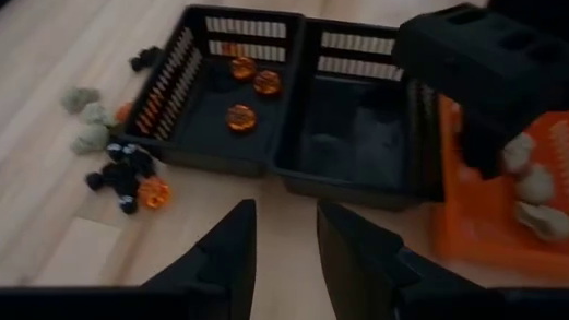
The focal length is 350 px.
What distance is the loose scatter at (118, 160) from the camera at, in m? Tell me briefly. The loose scatter at (118, 160) is at a depth of 0.289 m.
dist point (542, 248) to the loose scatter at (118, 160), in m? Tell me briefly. The direct distance between point (542, 248) and the loose scatter at (118, 160) works out to 0.324 m.
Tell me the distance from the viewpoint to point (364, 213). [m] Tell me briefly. Point (364, 213) sits 0.267 m from the camera.
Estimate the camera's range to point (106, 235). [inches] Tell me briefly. From the lens, point (106, 235) is about 10.2 in away.
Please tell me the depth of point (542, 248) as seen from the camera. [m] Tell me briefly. The estimated depth of point (542, 248) from the camera is 0.252 m.
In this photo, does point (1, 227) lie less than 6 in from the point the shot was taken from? No
